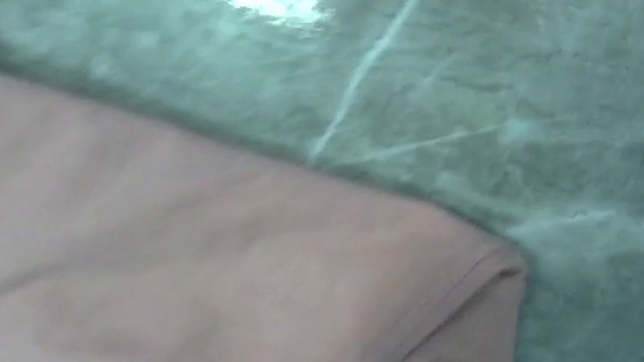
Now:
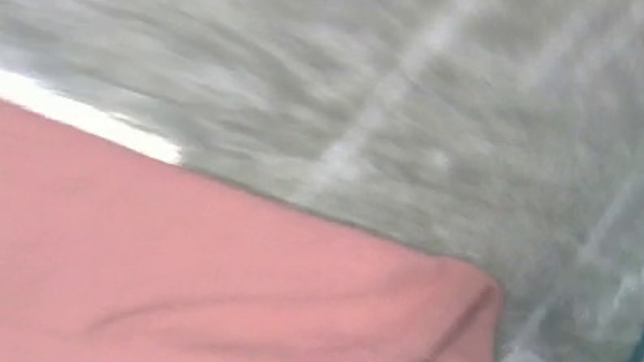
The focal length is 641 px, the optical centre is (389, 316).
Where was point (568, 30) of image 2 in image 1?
out of view
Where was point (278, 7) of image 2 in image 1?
out of view
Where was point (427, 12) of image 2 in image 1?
out of view
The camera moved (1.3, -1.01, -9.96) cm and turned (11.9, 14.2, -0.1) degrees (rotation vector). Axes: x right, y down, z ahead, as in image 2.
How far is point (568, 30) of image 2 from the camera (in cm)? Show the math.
In image 1: out of view, so can't triangulate
Estimated depth ≈ 27.6 cm
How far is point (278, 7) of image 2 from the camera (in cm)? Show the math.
In image 1: out of view, so can't triangulate
Estimated depth ≈ 25.7 cm
